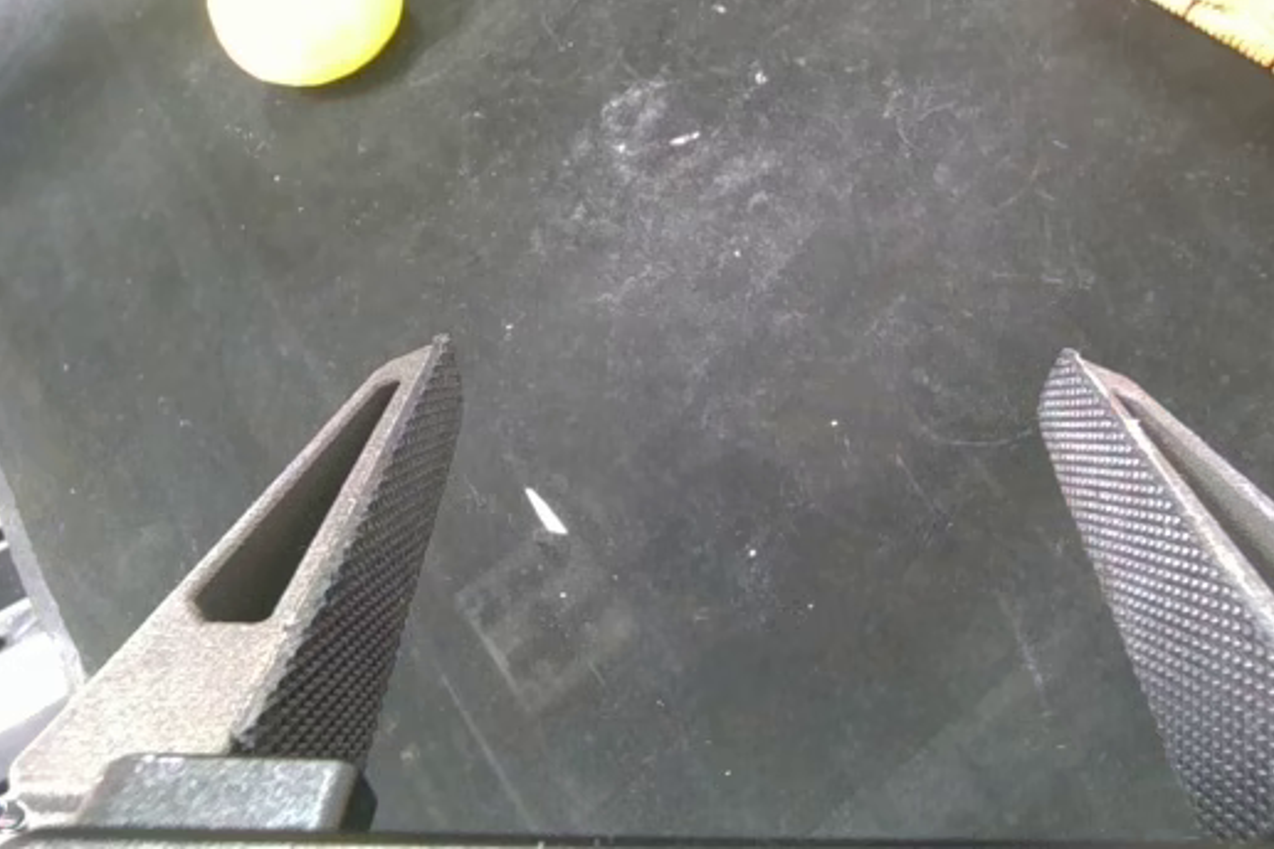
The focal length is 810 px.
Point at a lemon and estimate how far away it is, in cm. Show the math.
Position in the image: (304, 18)
Edges: (213, 24), (398, 24)
Size in pixels = 398 − 213 = 185 px
True size ≈ 7.5 cm
Distance = focal length × true size ÷ size in pixels = 810 × 7.5 ÷ 185 = 32.8 cm
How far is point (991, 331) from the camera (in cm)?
25.5
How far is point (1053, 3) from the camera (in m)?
0.278
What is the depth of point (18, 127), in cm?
42.0
